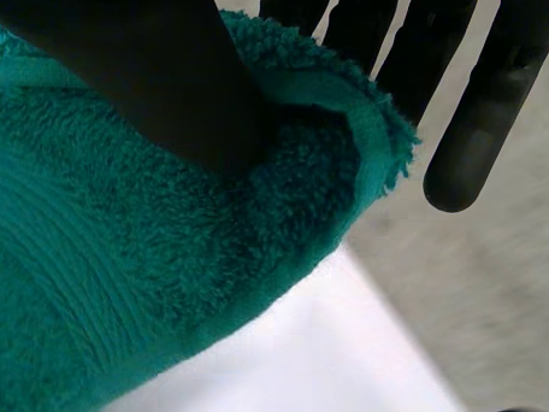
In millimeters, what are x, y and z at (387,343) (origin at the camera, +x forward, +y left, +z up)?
(619, -149, -181)

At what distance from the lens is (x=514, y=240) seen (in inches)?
24.21

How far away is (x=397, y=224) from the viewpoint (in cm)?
68.5

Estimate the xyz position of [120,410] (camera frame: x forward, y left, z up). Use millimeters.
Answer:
(297, 93, -124)

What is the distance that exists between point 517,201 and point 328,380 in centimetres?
35.1

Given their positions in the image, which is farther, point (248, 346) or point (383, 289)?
point (383, 289)

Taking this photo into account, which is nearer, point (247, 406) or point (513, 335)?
point (247, 406)

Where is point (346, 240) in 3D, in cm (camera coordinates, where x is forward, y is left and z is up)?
(72.5, -11.1, -5.2)

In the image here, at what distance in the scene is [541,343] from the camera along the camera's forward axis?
0.614 m

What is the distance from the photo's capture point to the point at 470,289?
649 millimetres

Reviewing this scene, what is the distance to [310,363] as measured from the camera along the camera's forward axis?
464 mm

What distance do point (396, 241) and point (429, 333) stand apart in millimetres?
142

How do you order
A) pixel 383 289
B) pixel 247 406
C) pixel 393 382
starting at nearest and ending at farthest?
pixel 247 406, pixel 393 382, pixel 383 289

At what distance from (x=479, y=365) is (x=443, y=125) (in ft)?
1.121

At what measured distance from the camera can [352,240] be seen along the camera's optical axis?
2.365 ft

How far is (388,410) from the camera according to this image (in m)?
0.515

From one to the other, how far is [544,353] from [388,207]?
0.287 m

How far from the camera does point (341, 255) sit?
69.0 cm

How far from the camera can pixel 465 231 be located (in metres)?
0.643

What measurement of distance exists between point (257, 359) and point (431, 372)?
1.207ft

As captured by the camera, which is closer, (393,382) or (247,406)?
(247,406)

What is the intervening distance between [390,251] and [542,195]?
21.9cm

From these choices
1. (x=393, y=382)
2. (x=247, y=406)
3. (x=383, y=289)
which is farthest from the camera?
(x=383, y=289)
